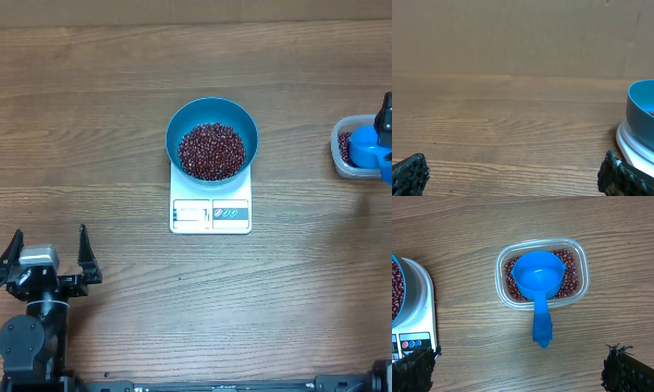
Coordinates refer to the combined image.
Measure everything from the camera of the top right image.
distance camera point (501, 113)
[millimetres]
423mm.

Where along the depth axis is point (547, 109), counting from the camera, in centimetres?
43.8cm.

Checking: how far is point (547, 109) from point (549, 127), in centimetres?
6.4cm.

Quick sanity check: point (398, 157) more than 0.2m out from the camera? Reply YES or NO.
YES.

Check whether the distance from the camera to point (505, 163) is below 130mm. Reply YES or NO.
NO.

